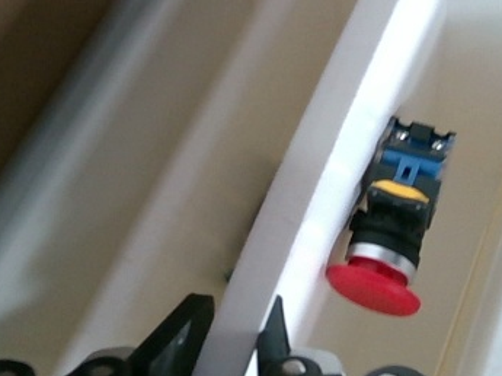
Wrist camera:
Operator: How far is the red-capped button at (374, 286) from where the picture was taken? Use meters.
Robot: Around 0.209 meters.
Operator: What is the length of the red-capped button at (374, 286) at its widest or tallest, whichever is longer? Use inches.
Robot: Around 1.4 inches.
